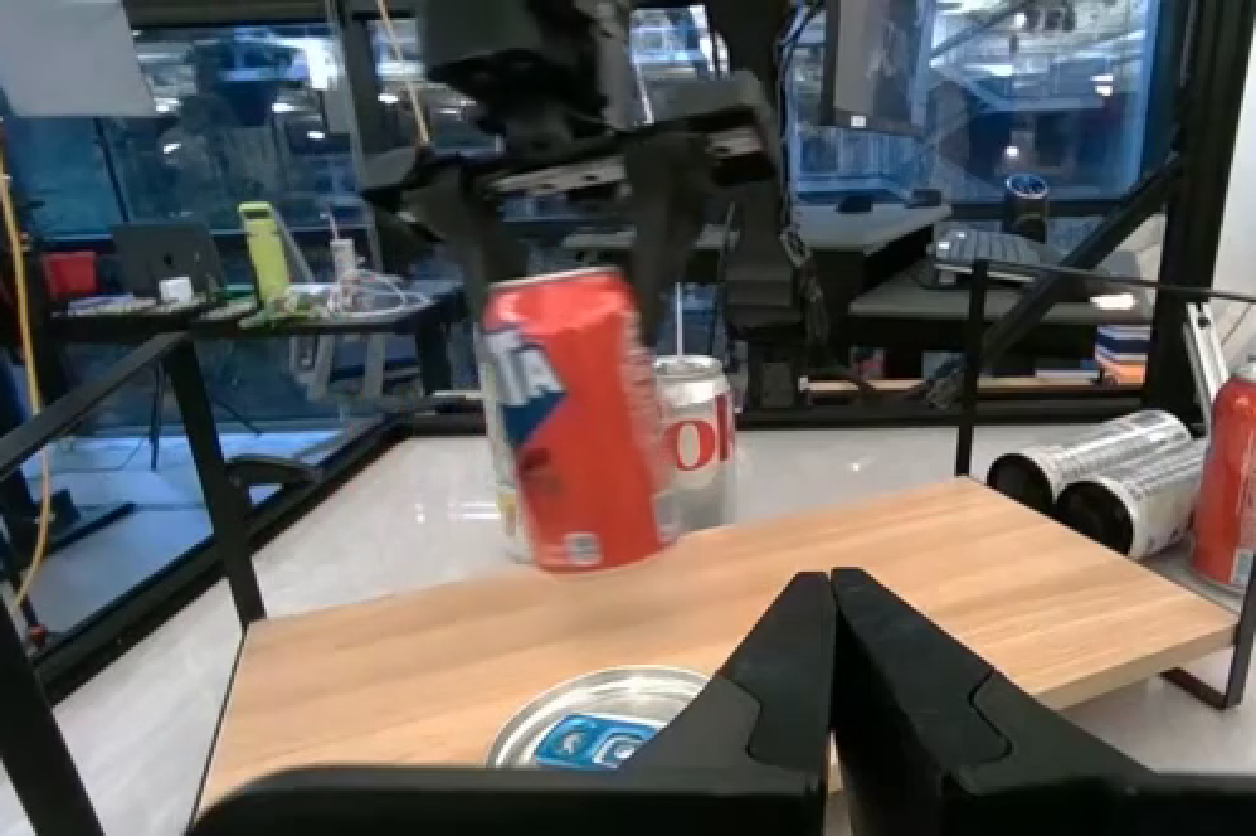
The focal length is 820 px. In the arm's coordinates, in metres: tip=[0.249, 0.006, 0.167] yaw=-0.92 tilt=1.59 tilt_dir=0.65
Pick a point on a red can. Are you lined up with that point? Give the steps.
Red can: at (572, 366)
Where the gripper would land if lowered straight down: below the picture
Error right in the picture ≈ -0.073 m
Error up in the picture ≈ 0.194 m
Picture right, in the arm's axes = (cos(yaw), sin(yaw)) = (cos(-0.92), sin(-0.92)) = (0.606, -0.796)
Picture up, in the arm's axes = (-sin(yaw), cos(yaw)) = (0.796, 0.606)
Move = error right × picture right + error up × picture up = -0.073 × (0.606, -0.796) + 0.194 × (0.796, 0.606) = (0.110, 0.176) m
New position = tip + move = (0.249, 0.006) + (0.110, 0.176) = (0.359, 0.182) m
Distance to move = √(0.110² + 0.176²) = 0.208 m
Lined up (within 0.02 m)? 0.208 ≥ 0.02, so no
